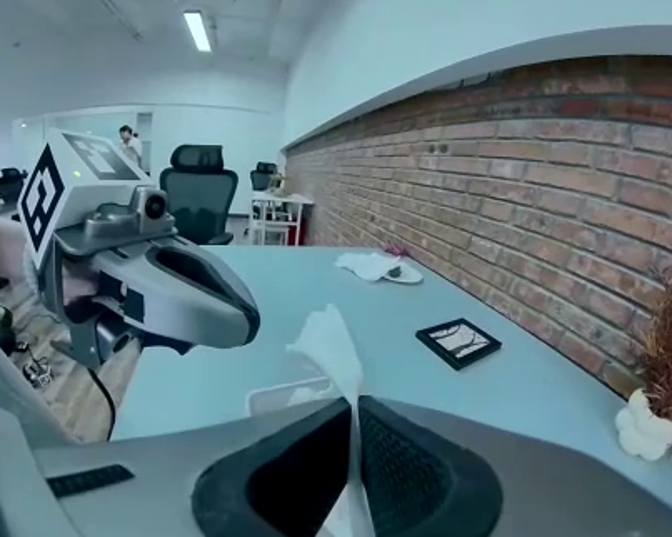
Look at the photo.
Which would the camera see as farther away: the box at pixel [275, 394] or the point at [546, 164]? Comparing how far the box at pixel [275, 394] and the point at [546, 164] are from the camera, the farther is the point at [546, 164].
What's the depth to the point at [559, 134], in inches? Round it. The distance from the camera to the point at [559, 134] is 17 in.
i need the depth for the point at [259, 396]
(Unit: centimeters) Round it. The point at [259, 396] appears at a camera distance of 24 cm.
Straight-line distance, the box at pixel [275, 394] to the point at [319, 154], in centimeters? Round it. Straight-line distance, the box at pixel [275, 394] to the point at [319, 154]: 250 cm.
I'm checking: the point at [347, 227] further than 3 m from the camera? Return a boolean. False
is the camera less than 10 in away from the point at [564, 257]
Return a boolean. False
